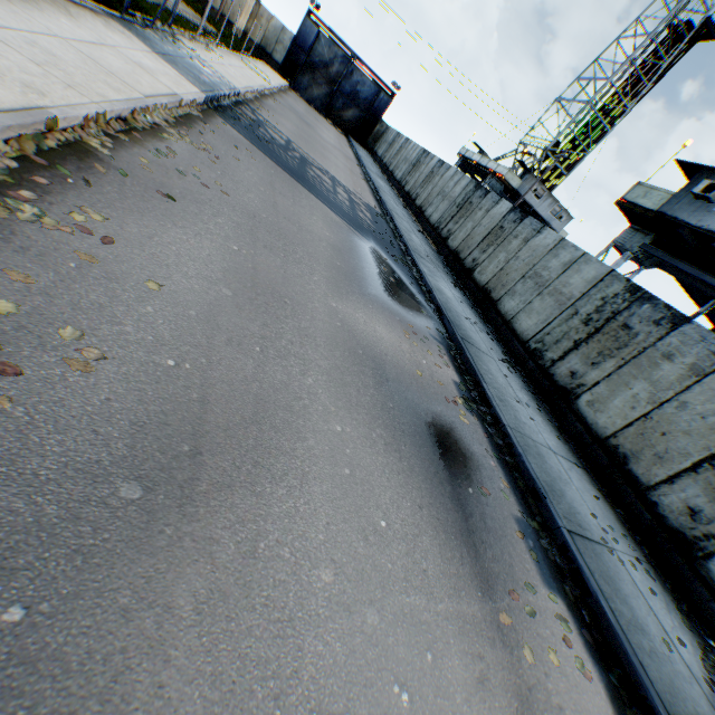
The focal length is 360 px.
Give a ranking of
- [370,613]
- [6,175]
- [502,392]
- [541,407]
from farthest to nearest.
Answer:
[541,407] → [502,392] → [6,175] → [370,613]

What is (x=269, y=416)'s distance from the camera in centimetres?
325

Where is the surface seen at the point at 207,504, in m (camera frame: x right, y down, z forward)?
(-0.99, 0.97, 2.35)

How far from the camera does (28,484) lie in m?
1.85

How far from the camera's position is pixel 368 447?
383 centimetres

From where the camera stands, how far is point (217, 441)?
8.94ft

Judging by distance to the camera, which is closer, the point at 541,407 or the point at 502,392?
the point at 502,392

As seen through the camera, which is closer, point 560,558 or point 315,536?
point 315,536

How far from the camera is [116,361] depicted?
2.66 metres

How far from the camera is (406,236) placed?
48.0ft

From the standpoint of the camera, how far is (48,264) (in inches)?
114

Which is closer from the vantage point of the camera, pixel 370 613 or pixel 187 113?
pixel 370 613

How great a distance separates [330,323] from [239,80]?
16.3m

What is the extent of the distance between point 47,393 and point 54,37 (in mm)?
7094

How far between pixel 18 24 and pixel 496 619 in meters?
9.81

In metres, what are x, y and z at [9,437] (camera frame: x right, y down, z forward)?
(-1.89, 0.43, 1.94)

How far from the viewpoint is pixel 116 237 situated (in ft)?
11.9

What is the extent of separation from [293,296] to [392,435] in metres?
2.42

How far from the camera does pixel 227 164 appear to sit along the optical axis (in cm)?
740

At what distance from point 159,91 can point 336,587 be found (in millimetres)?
9367

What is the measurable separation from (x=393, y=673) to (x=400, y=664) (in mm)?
86

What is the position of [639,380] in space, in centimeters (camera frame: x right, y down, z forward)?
(610, 50, 773)

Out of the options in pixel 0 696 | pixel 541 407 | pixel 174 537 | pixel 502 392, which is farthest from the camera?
pixel 541 407
